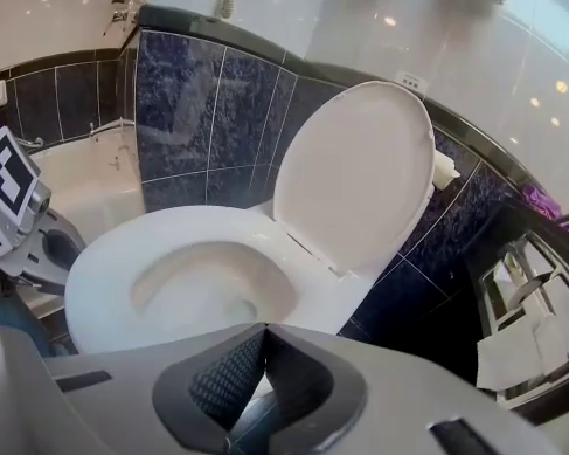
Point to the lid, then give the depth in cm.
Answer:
(361, 174), 38.7 centimetres
